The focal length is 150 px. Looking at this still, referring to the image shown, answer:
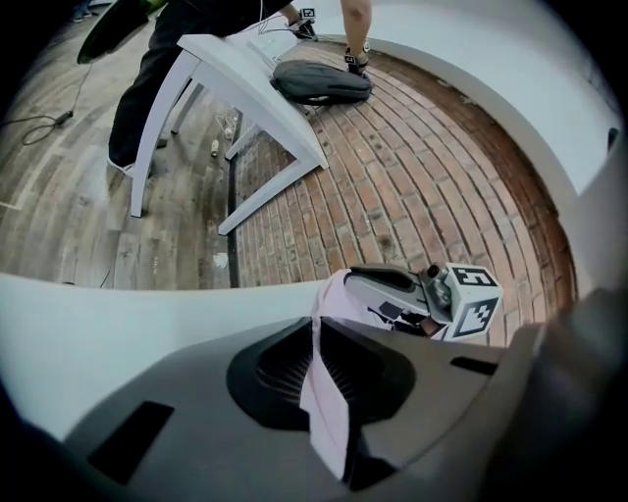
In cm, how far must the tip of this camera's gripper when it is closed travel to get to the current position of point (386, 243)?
37.0

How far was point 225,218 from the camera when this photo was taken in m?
0.893

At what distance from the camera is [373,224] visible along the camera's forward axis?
1.435 ft

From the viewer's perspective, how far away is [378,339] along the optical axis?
2.64 inches

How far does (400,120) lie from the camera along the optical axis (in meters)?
0.417

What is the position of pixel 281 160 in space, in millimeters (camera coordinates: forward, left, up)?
(718, 173, 467)

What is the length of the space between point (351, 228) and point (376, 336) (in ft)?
1.392

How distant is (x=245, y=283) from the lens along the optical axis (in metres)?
0.714

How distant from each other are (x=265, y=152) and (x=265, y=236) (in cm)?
57.4

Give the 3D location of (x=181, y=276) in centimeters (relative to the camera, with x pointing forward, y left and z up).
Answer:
(57.4, 64.6, -14.1)

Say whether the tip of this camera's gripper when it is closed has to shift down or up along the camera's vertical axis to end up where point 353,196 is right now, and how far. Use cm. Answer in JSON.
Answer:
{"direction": "up", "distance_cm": 22.7}

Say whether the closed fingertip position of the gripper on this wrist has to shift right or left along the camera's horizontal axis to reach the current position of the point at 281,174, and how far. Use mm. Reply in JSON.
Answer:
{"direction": "left", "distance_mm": 144}

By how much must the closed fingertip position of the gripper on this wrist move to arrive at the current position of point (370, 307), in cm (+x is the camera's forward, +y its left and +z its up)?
(5.9, -6.2, -2.1)

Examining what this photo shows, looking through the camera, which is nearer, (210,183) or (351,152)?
(351,152)

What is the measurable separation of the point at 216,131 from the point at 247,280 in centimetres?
134.4

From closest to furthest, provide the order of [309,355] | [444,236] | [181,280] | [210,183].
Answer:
[309,355], [444,236], [181,280], [210,183]

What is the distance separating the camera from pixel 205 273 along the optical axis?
0.684 meters

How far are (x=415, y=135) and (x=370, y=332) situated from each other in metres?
0.634

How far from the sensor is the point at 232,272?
0.774 m

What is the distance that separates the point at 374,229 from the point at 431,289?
302 mm

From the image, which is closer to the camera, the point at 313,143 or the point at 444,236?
the point at 444,236

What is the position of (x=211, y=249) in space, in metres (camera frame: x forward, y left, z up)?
(0.753, 0.586, -0.013)

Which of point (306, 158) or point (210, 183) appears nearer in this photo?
point (306, 158)

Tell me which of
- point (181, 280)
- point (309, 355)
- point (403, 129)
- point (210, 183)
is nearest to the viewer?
point (309, 355)

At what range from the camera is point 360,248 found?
448mm

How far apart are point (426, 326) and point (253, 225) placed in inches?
30.65

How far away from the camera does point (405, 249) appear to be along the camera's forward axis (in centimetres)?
38.0
